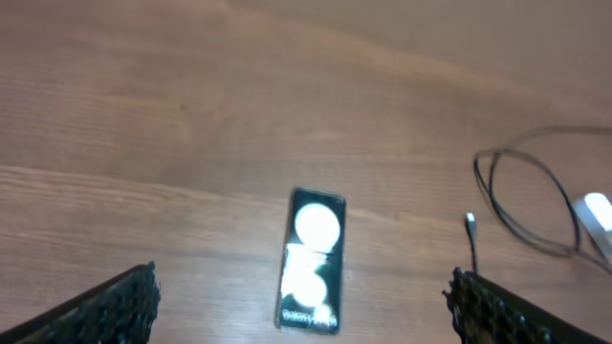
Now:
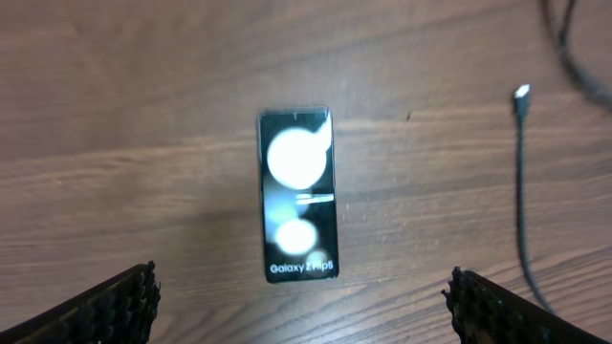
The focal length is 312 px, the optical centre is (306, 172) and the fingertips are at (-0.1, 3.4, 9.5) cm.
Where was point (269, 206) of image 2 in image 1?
[289, 259]
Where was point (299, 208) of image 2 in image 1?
[315, 266]
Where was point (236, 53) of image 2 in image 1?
[285, 147]
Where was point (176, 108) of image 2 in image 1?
[234, 170]
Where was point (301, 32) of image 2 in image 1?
[329, 147]
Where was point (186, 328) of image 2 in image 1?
out of view
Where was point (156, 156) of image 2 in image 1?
[208, 199]
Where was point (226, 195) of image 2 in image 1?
[256, 242]
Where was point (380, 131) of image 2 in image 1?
[377, 222]
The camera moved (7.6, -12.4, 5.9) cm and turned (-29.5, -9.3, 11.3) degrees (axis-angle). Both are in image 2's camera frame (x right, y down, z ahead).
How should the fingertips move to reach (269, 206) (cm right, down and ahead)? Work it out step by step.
In image 1: (289, 259)
Lens distortion: small
Corrected for the turn = (289, 259) rotated by (29.5, 9.3, -11.3) degrees = (342, 92)
Disparity in y = 92 - 206 = -114 px
Pixels from centre = 92 - 172 = -80 px
Depth = (focal length * move down - pixels from centre * move ahead) / disparity = (312 * (-12.4) - (-80) * 5.9) / (-114) = (-3868.8 - (-472)) / (-114) = -3396.8 / (-114) = 29.8 cm
Right of the camera = (x - centre x) * depth / focal length = (269 - 306) * 29.8 / 312 = -3.5 cm
Down from the camera = (y - centre y) * depth / focal length = (206 - 172) * 29.8 / 312 = 3.2 cm
From the fingertips = (right, down, depth) - fingertips = (-3.5, 3.2, 29.8) - (-0.1, 3.4, 9.5) = (-3.4, -0.2, 20.3) cm
Between the fingers? no
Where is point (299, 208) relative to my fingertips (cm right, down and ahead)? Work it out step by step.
In image 1: (315, 266)
Lens distortion: small
Corrected for the turn = (315, 266) rotated by (29.5, 9.3, -11.3) degrees = (369, 94)
Disparity in y = 94 - 208 = -114 px
Pixels from centre = 94 - 172 = -78 px
Depth = (focal length * move down - pixels from centre * move ahead) / disparity = (312 * (-12.4) - (-78) * 5.9) / (-114) = (-3868.8 - (-460.2)) / (-114) = -3408.6 / (-114) = 29.9 cm
Right of the camera = (x - centre x) * depth / focal length = (299 - 306) * 29.9 / 312 = -0.7 cm
Down from the camera = (y - centre y) * depth / focal length = (208 - 172) * 29.9 / 312 = 3.4 cm
From the fingertips = (right, down, depth) - fingertips = (-0.7, 3.4, 29.9) - (-0.1, 3.4, 9.5) = (-0.6, 0.0, 20.4) cm
Between the fingers? no
